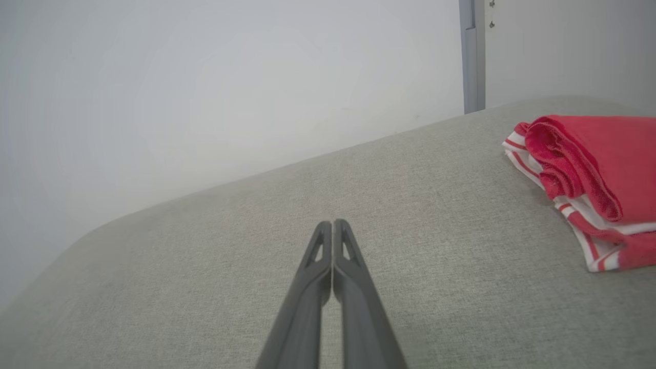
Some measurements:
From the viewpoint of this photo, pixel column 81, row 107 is 21.4 in away.
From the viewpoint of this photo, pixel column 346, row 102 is 23.1 in away.
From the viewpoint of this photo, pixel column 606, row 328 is 5.4 in away.
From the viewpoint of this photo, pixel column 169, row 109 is 22.1 in away.
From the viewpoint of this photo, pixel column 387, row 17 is 19.6 in away.
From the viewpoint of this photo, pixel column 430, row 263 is 8.0 in away.
